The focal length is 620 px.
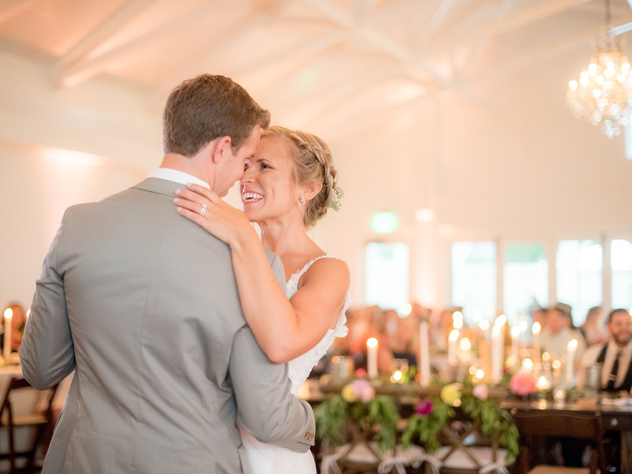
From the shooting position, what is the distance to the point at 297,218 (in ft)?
6.64

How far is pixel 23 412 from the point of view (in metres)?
5.34

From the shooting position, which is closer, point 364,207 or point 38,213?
point 38,213

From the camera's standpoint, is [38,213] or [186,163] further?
[38,213]

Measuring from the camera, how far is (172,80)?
26.6 ft

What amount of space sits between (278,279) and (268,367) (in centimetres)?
20

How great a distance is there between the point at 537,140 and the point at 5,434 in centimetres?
956

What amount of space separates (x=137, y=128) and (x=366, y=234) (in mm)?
5452

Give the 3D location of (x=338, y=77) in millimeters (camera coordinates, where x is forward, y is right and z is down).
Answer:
(9691, 360, -2506)

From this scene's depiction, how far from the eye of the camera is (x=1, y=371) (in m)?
5.11

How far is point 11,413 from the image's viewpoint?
4.70 metres

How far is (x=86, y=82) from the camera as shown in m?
7.71

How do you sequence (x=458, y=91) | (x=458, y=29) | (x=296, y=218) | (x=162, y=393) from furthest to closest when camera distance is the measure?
1. (x=458, y=91)
2. (x=458, y=29)
3. (x=296, y=218)
4. (x=162, y=393)

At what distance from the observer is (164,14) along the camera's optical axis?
22.3 ft

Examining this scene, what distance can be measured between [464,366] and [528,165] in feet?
24.2

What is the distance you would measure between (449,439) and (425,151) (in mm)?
8478

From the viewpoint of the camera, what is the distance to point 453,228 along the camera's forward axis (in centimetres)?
1178

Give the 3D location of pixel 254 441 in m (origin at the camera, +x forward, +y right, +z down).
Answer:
(1.67, -0.17, 0.55)

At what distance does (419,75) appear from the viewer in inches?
435

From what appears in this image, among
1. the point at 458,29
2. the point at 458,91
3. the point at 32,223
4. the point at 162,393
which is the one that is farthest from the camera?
the point at 458,91

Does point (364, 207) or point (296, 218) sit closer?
point (296, 218)

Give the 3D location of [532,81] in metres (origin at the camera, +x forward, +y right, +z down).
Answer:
(11.26, 3.94, -2.84)

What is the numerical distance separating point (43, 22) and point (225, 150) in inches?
242
